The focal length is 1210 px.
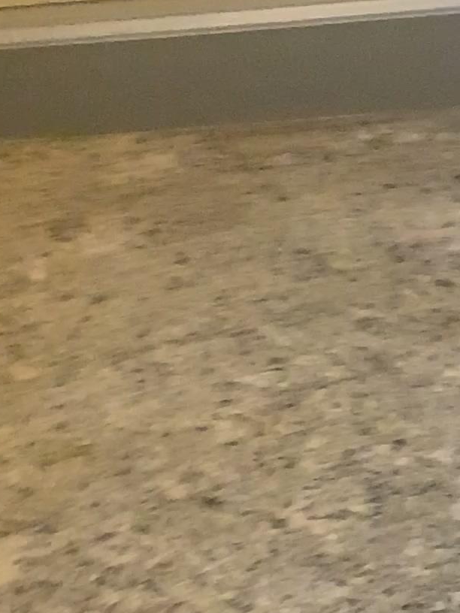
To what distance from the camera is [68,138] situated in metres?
3.38

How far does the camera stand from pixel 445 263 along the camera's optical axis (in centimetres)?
259

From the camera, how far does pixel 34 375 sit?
2437 mm

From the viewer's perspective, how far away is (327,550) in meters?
1.91

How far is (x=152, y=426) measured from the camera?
7.35 ft

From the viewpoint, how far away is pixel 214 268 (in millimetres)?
2701

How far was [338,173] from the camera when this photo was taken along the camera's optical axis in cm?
302

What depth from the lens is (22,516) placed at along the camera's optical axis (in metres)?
2.08

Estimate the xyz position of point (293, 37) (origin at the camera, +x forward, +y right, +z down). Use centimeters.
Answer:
(321, 17, -70)

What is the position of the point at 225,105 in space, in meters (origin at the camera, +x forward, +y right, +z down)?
(3.31, -0.01, -0.54)

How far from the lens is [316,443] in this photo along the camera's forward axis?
2.13 metres

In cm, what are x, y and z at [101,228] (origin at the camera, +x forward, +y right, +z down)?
(293, -30, -18)
